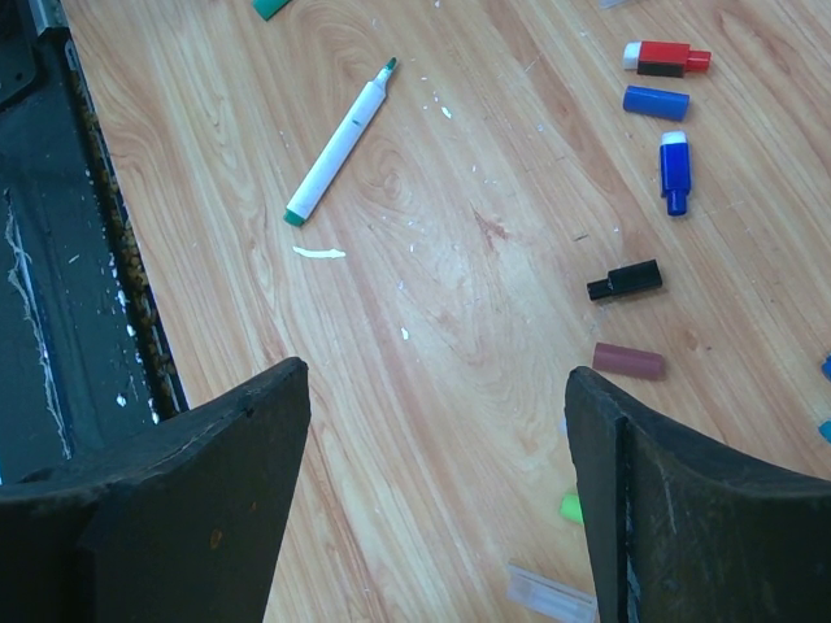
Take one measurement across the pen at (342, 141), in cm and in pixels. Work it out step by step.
Physical size ≈ 11.3 cm
Edge pixels: (289, 224), (395, 59)
Apparent size = √((395 - 289)² + (224 - 59)²) = 196 px
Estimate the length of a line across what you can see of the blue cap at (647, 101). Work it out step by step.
Physical size ≈ 3.1 cm
Edge pixels: (623, 97), (687, 108)
Apparent size = √((687 - 623)² + (108 - 97)²) = 65 px
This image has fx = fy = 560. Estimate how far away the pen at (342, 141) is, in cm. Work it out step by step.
Distance from the camera = focal length · physical size / apparent size = 560 · 11.3 / 196 = 32.3 cm
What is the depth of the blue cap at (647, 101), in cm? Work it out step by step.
Distance from the camera = focal length · physical size / apparent size = 560 · 3.1 / 65 = 26.7 cm
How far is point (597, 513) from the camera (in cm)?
11.3
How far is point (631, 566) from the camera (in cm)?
9.3
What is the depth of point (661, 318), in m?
0.263
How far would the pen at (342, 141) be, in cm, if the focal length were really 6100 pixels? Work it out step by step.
Distance from the camera = focal length · physical size / apparent size = 6100 · 11.3 / 196 = 351.7 cm
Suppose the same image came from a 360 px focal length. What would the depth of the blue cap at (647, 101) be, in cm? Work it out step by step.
Distance from the camera = focal length · physical size / apparent size = 360 · 3.1 / 65 = 17.2 cm
